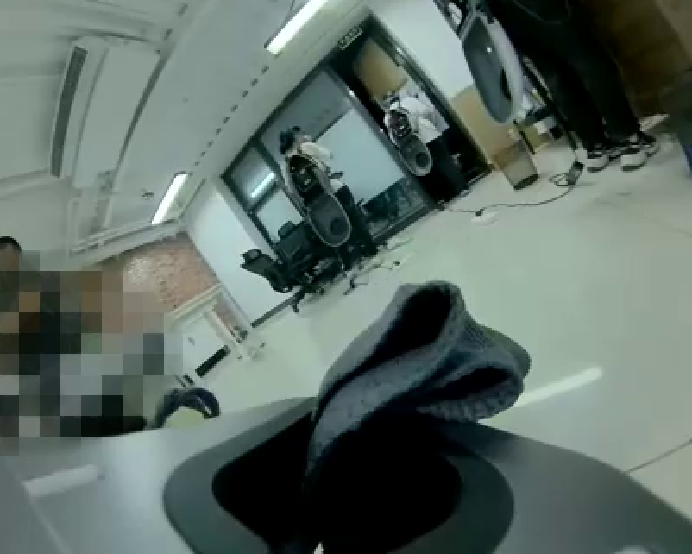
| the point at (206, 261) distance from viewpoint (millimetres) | 4983 |
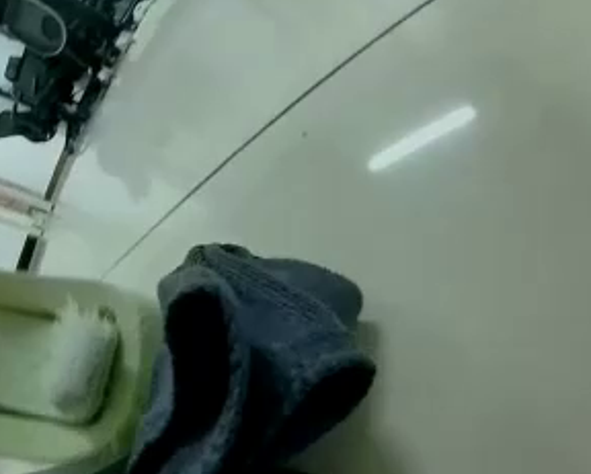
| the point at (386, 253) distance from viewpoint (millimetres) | 102 |
